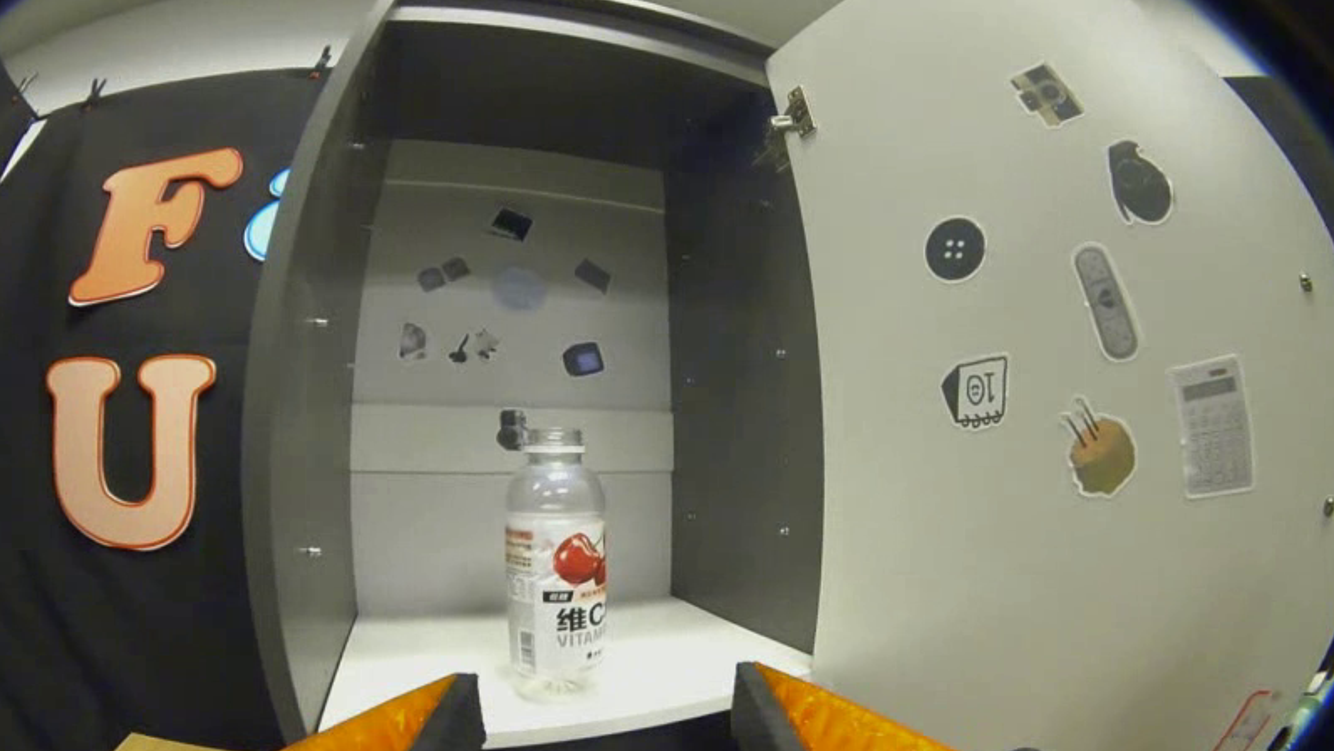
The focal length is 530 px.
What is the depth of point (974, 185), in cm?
21.2
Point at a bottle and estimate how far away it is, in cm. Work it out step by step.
Pixel: (553, 500)
Endpoints: (506, 564), (605, 564)
Span in pixels = 605 - 506 = 99 px
Actual span ≈ 6.0 cm
Distance = focal length × actual span / span in pixels = 530 × 6.0 / 99 = 32.1 cm
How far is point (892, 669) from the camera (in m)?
0.259
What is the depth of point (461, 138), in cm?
54.3
